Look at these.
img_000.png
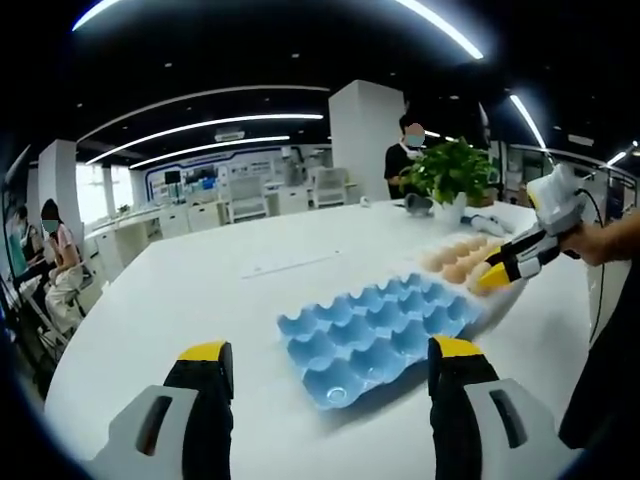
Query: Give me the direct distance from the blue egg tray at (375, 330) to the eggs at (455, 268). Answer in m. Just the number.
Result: 0.183
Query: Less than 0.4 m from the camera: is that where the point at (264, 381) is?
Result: Yes.
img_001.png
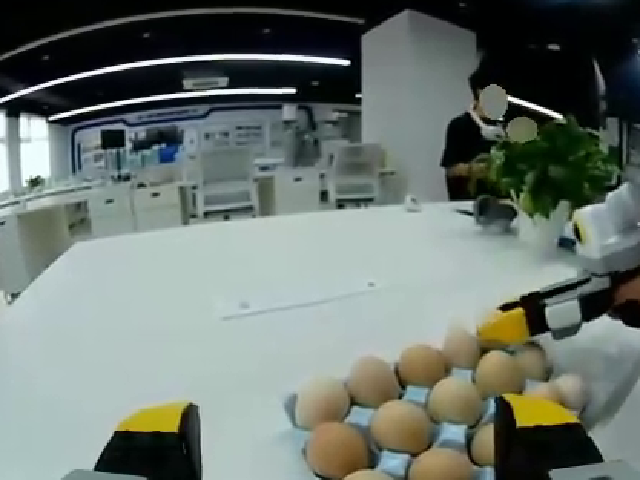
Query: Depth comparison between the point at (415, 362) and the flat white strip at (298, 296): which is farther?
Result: flat white strip at (298, 296)
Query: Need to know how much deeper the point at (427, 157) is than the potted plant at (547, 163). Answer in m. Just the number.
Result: 2.483
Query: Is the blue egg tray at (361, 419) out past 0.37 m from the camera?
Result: No.
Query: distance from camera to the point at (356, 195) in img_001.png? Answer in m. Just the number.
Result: 2.851
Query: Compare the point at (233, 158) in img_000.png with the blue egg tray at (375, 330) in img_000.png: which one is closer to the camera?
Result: blue egg tray at (375, 330) in img_000.png
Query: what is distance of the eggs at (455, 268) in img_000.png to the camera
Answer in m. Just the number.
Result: 0.298
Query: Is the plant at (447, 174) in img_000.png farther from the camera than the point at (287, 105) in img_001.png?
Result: No.
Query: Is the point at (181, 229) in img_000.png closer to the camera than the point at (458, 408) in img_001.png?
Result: No.
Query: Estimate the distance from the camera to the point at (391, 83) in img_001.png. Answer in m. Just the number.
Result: 3.159
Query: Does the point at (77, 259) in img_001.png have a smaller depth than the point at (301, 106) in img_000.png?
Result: Yes.
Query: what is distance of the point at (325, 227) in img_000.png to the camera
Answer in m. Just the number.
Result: 0.767
